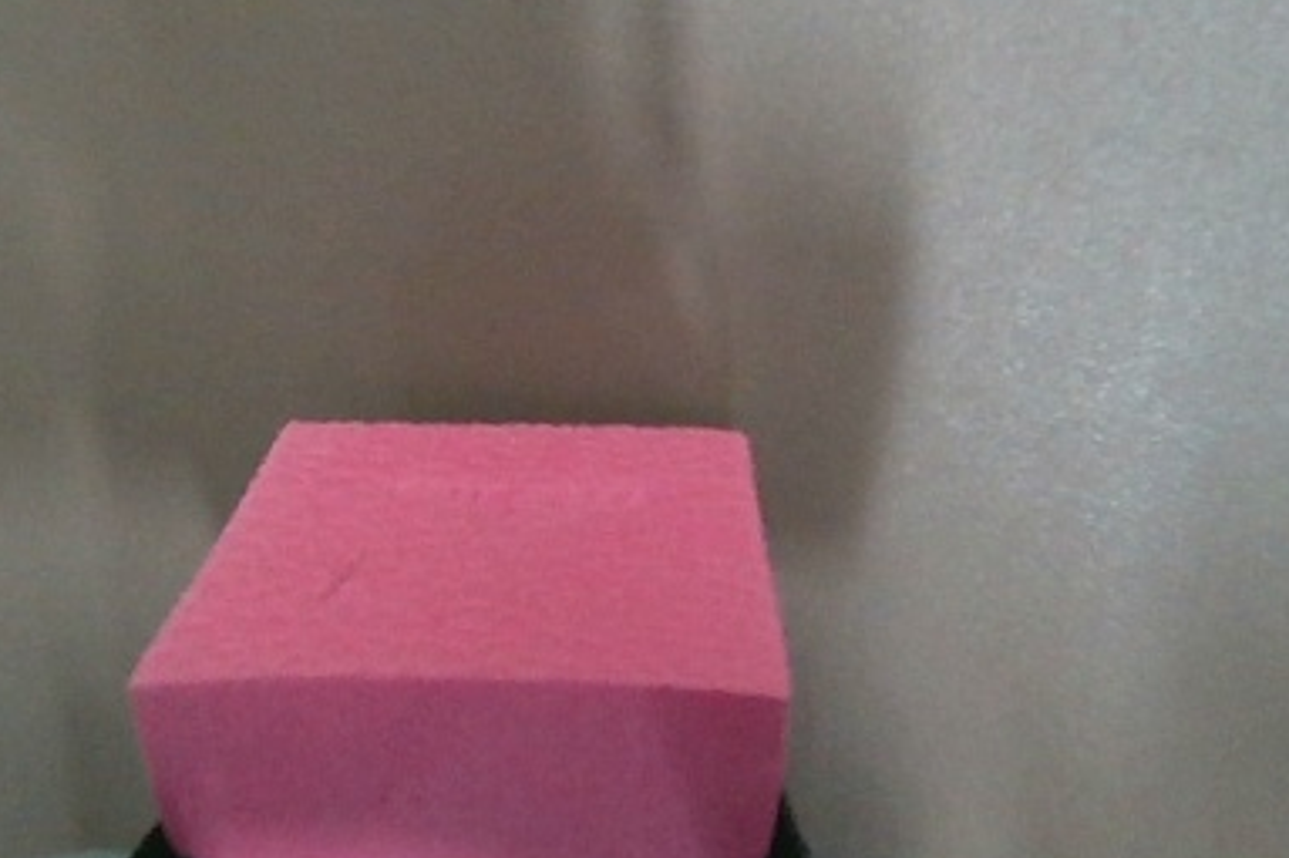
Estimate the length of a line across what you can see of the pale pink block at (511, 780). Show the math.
Real size ≈ 5.8 cm
Opposite edges: (156, 780), (779, 780)
Size in the image = 779 - 156 = 623 px
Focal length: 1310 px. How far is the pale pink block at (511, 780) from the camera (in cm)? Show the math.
Distance from the camera = focal length * real size / size in the image = 1310 * 5.8 / 623 = 12.2 cm
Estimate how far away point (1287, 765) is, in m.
0.17
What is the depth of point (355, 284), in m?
0.17
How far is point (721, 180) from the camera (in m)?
0.16
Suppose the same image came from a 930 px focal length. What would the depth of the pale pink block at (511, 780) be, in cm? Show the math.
Distance from the camera = focal length * real size / size in the image = 930 * 5.8 / 623 = 8.7 cm
